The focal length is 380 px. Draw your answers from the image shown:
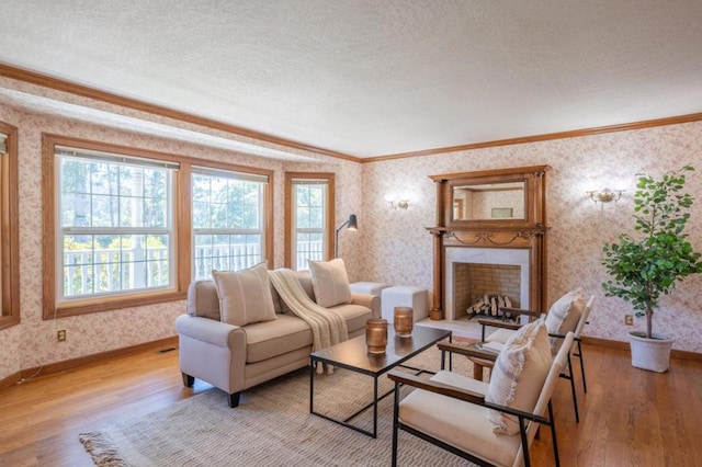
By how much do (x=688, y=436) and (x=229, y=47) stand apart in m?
3.85

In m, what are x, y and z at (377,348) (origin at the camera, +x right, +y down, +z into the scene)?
(0.19, 0.81, 2.71)

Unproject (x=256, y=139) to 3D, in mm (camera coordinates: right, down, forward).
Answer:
(-1146, -1133, 4633)

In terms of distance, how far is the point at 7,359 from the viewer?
3.12m

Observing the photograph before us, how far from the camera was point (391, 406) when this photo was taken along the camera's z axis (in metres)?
2.79

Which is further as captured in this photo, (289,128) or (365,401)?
(289,128)

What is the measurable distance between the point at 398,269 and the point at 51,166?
440cm

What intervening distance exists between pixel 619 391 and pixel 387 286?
3.15 m

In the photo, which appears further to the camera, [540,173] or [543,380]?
[540,173]

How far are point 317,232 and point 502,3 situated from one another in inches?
167

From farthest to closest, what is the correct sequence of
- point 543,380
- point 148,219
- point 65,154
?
point 148,219 > point 65,154 > point 543,380

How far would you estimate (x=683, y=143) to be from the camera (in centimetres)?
390

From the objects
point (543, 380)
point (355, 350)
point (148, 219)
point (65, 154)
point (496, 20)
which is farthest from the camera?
point (148, 219)

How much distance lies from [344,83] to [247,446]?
2.66m

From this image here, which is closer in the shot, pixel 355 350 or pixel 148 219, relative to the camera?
pixel 355 350

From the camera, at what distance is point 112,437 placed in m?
2.38

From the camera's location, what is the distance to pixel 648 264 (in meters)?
3.52

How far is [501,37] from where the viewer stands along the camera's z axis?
7.67 feet

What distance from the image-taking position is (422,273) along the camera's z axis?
5.71 metres

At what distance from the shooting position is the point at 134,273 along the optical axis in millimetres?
4152

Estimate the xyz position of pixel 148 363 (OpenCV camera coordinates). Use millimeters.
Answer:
(-1955, 1256, 3705)

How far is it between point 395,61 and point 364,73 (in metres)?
0.29

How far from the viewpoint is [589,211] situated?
4.42 meters
